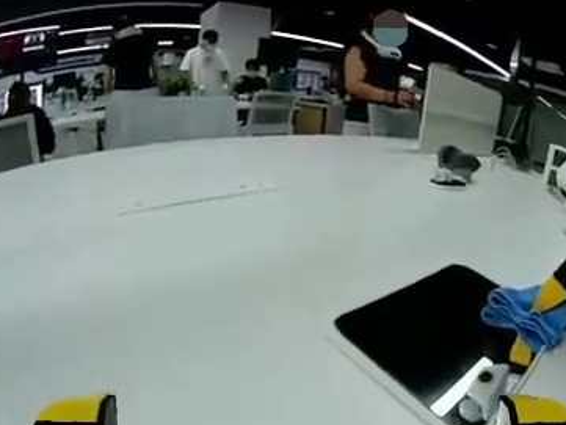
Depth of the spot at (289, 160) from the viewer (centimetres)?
92.7 cm

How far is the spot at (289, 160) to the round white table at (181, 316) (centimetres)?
68.6 cm

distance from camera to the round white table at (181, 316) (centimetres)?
29.6 cm

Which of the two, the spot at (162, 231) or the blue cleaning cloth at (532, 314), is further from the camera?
the spot at (162, 231)

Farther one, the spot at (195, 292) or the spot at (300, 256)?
the spot at (300, 256)

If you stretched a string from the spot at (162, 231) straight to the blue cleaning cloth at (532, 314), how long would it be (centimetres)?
49.7 cm

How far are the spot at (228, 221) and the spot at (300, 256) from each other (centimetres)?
14.9 cm

